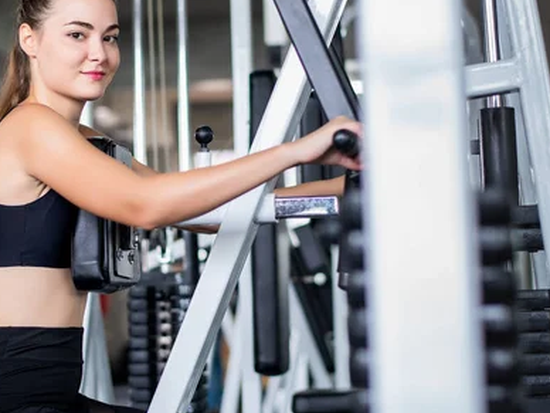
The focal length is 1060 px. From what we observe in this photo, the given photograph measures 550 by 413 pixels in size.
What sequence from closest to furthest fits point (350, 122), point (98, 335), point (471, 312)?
1. point (471, 312)
2. point (350, 122)
3. point (98, 335)

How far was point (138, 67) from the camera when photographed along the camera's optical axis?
8.59 ft

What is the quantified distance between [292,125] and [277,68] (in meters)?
2.52

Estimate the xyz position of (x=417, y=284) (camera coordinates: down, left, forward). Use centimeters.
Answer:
(6, -12, 88)

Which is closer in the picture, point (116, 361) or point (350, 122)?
point (350, 122)

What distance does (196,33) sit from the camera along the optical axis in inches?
386

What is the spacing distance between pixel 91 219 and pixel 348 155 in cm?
45

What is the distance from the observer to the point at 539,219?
1.46 m

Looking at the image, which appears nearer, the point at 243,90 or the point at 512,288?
the point at 512,288

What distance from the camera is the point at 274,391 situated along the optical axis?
4.35 meters

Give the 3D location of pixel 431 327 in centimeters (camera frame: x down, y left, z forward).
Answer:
(10, -13, 87)

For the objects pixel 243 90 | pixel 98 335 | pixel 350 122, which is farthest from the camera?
pixel 243 90

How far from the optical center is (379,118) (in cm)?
89

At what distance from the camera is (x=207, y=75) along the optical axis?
9814mm

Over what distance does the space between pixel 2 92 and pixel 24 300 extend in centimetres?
40

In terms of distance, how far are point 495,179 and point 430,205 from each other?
0.68m

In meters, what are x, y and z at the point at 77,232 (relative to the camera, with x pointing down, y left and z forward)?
(0.04, 0.28, 1.50)

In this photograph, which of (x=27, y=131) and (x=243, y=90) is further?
(x=243, y=90)

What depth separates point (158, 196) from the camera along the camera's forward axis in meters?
1.35

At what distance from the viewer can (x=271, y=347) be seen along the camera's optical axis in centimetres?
255

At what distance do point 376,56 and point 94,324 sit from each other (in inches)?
62.6

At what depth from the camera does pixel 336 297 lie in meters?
3.59

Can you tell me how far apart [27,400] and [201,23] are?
856 centimetres
